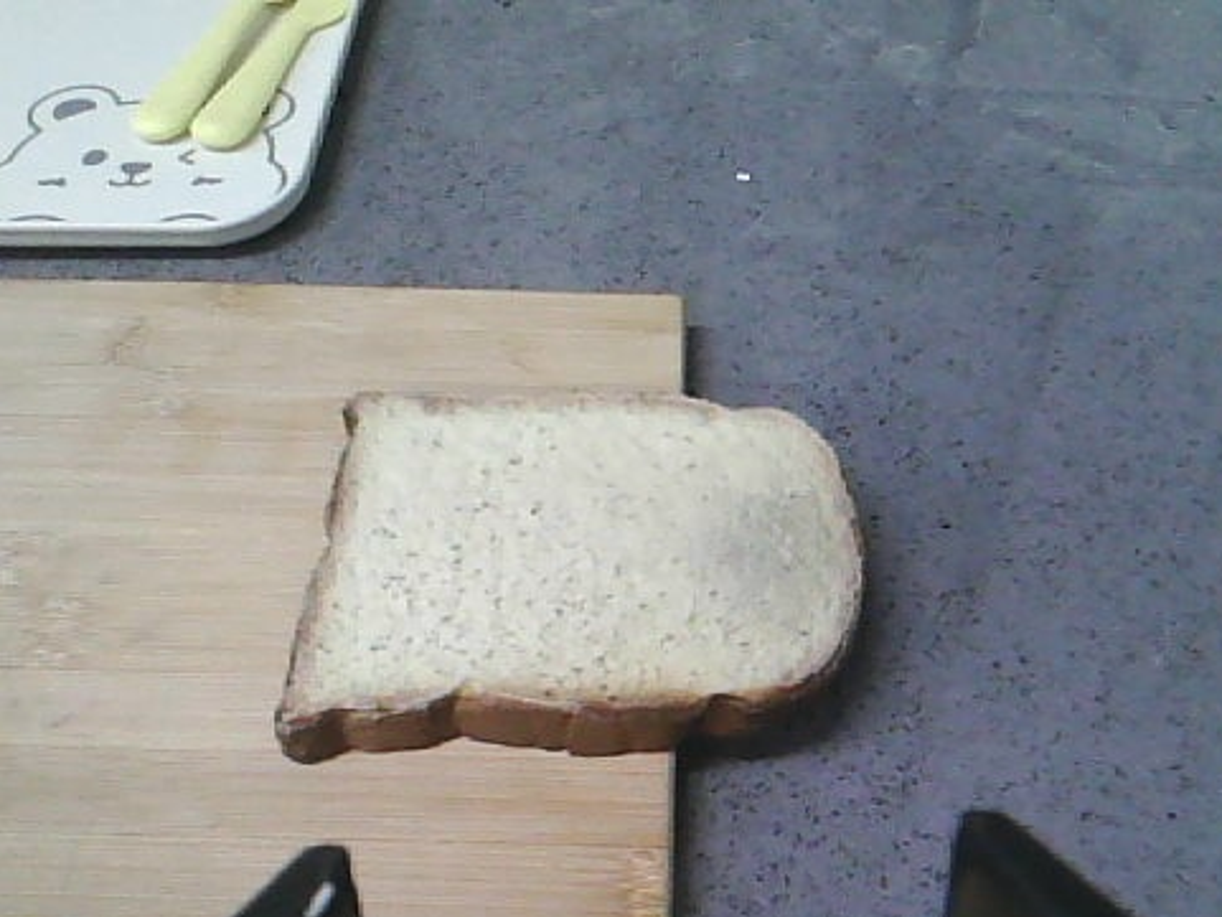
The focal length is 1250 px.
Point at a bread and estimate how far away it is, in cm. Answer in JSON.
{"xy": [570, 570], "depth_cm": 31.1}
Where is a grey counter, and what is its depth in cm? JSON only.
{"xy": [1106, 379], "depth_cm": 40.0}
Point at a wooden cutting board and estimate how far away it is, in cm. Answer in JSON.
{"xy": [141, 638], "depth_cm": 32.1}
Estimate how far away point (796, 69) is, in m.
0.521
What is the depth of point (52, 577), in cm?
33.2
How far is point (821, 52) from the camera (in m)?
0.530
